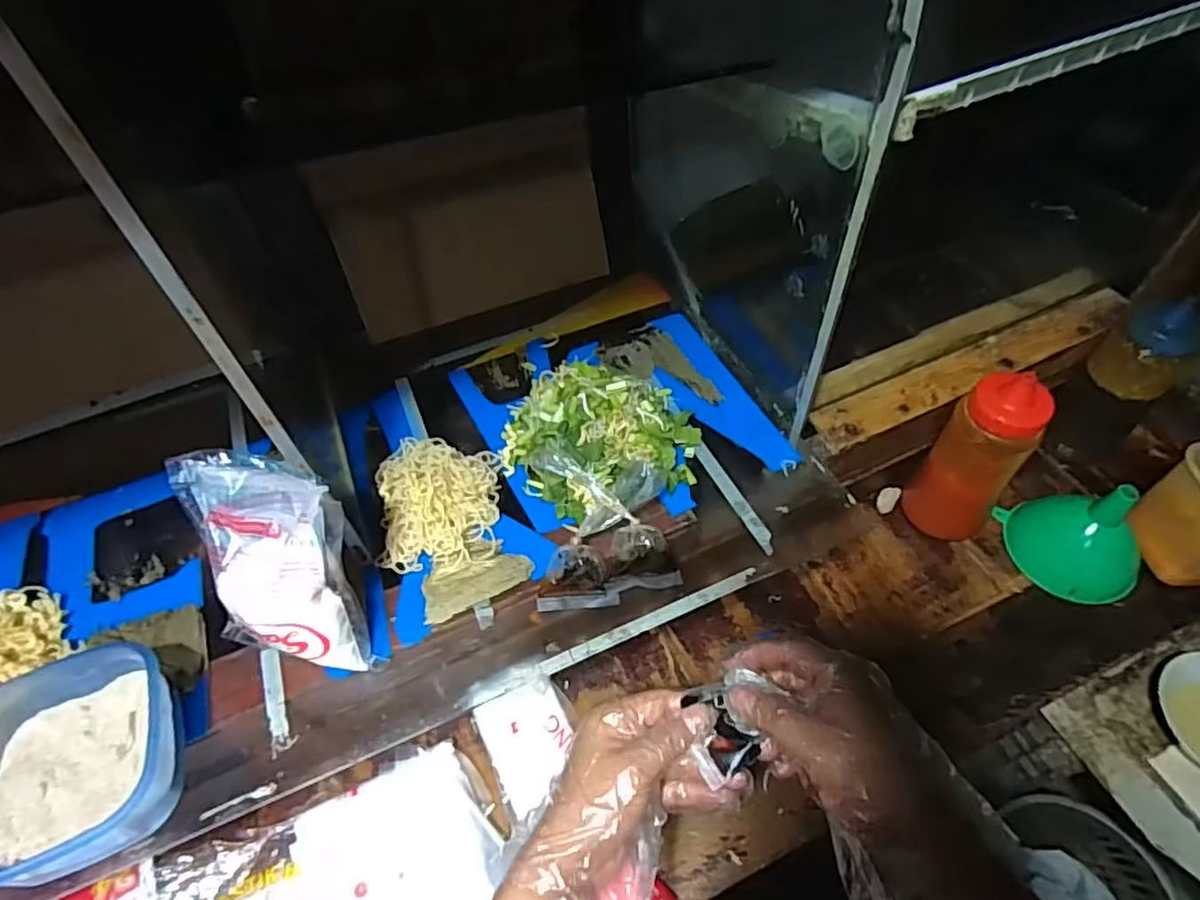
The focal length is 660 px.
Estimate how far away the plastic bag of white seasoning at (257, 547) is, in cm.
42.7
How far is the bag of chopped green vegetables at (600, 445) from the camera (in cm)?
55.8
